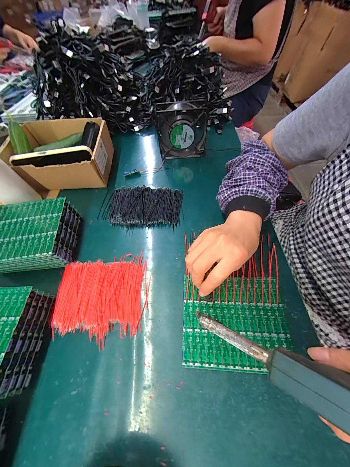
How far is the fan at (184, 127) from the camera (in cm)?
43.0
